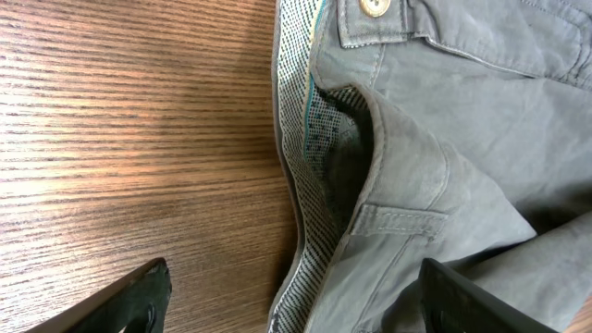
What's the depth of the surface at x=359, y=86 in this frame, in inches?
4.8 inches
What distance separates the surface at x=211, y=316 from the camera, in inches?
5.5 inches
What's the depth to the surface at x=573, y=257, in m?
0.208 metres
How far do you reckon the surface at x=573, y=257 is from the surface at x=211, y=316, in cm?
24.4 centimetres
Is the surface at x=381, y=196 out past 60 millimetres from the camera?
yes
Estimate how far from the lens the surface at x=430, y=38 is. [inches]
5.7 inches
